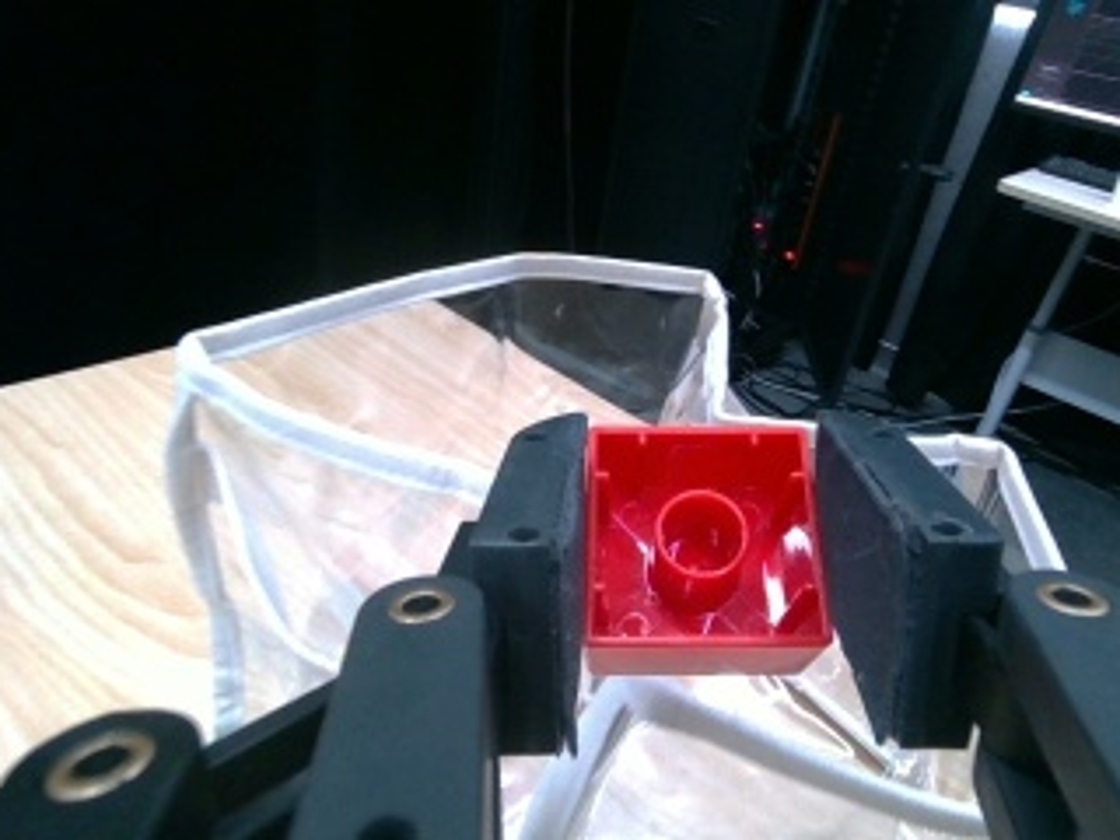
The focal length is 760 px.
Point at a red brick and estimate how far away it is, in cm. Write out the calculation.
Position in the image: (705, 554)
Edge pixels: (708, 428), (708, 673)
Size in the image = 673 − 428 = 245 px
Actual size ≈ 3.3 cm
Depth = focal length × actual size / size in the image = 760 × 3.3 / 245 = 10.2 cm
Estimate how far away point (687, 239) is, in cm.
164.7
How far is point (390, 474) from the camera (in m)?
0.199
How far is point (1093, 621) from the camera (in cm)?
6.4
